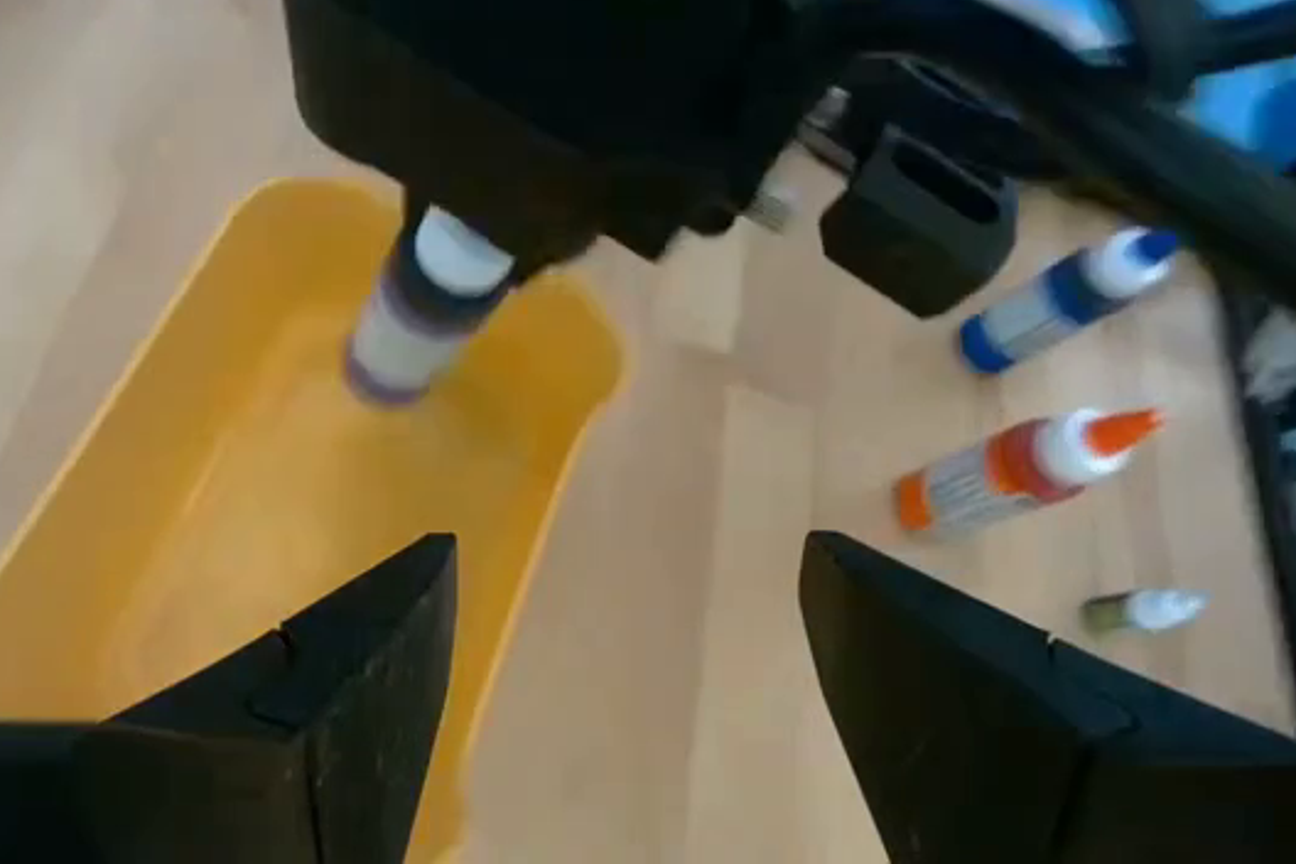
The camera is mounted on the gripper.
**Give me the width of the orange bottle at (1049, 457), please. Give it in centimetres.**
Close to 3.4 centimetres.

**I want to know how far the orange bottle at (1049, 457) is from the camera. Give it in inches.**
Looks like 12.2 inches.

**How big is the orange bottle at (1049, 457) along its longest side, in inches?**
Approximately 4.5 inches.

